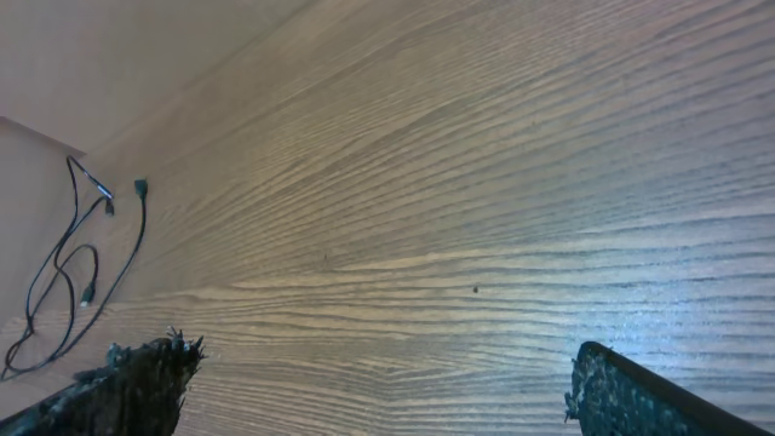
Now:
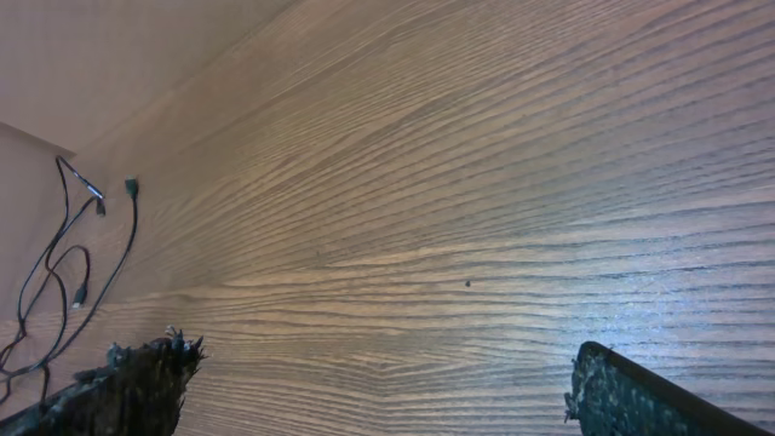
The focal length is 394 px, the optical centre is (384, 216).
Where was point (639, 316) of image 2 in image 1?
[648, 326]
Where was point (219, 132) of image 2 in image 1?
[228, 134]
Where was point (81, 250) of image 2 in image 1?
[90, 248]
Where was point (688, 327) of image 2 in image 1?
[698, 338]
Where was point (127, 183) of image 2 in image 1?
[137, 183]
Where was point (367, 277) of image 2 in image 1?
[374, 282]
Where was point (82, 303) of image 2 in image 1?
[90, 302]
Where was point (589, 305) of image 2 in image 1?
[597, 314]
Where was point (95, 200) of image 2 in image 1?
[104, 200]
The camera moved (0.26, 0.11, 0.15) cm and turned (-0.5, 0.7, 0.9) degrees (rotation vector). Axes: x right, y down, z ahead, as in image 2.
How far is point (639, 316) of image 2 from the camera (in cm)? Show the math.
Match in image 1: (648, 326)
Lens distortion: small
With the camera's turn undone = (648, 326) rotated by (0.5, -0.7, -0.9) degrees = (642, 317)
Parallax in x = 642 - 639 = 3 px, too small to triangulate
Depth ~ 18.2 cm
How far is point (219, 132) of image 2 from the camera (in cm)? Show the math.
Match in image 1: (228, 134)
Lens distortion: small
With the camera's turn undone = (228, 134) rotated by (0.5, -0.7, -0.9) degrees = (221, 133)
Parallax in x = 221 - 219 = 2 px, too small to triangulate
Depth ~ 50.7 cm
